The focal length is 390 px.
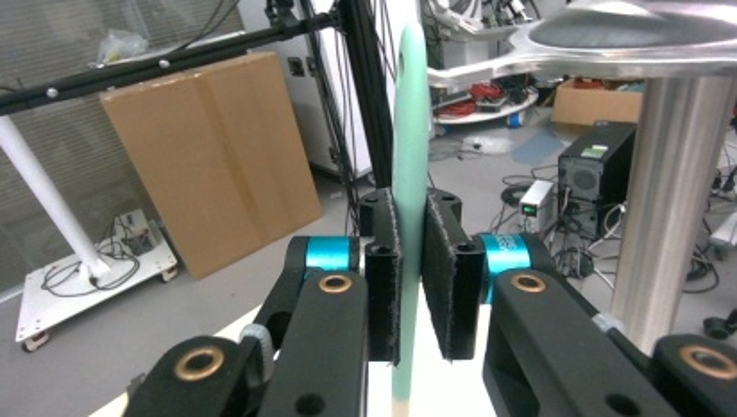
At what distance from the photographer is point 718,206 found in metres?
1.65

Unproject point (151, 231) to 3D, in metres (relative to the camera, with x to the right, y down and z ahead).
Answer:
(-1.176, 0.125, 2.091)

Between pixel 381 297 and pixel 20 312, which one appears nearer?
pixel 381 297

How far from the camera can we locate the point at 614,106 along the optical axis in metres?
2.24

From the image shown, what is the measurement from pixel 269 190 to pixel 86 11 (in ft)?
4.02

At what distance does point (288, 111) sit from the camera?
189.2cm

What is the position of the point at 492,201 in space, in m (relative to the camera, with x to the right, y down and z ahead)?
(0.663, -0.039, 2.078)

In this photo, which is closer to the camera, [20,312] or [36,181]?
[36,181]

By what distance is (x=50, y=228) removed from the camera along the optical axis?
2066 millimetres

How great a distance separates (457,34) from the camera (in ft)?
9.28

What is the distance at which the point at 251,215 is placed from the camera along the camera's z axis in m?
1.94

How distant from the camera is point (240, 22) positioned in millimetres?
2228

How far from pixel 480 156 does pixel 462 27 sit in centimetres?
93.8

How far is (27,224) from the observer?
2000 mm

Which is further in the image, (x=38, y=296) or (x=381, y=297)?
(x=38, y=296)

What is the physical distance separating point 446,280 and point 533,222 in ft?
5.74

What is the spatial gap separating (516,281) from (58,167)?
8.086 ft
